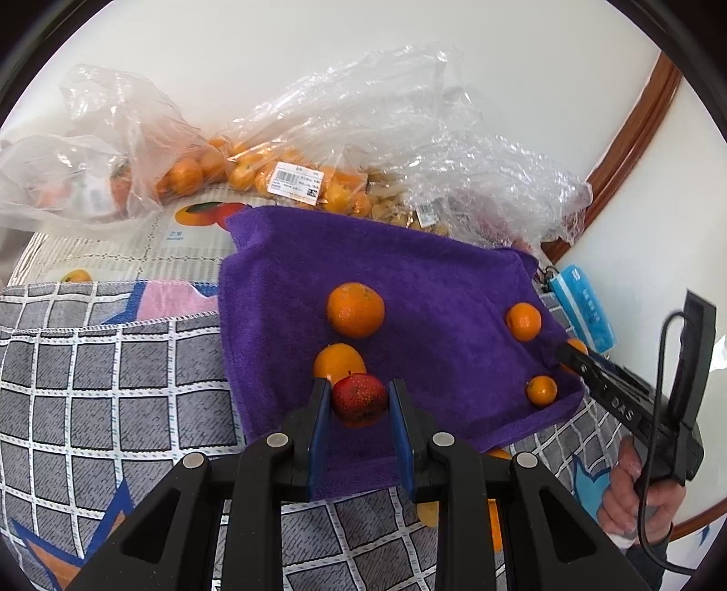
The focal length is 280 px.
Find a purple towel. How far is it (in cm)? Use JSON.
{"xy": [448, 294], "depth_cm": 27.8}
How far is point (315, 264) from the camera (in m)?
0.224
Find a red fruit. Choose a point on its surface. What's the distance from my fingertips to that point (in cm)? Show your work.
Where the fingertips would meet: pixel (356, 389), depth ~ 13.1 cm
Red fruit: pixel (359, 398), depth ~ 10.7 cm
Ahead = object depth - fingertip depth = 10.7 - 13.1 = -2.4 cm
Right of the fingertips ~ 0.1 cm
Down from the fingertips ~ -0.2 cm
Straight-line distance = sqrt(ahead**2 + right**2 + down**2) = sqrt((-2.4)**2 + 0.1**2 + (-0.2)**2) = 2.4 cm
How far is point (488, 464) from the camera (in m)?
0.067
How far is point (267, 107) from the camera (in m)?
0.228
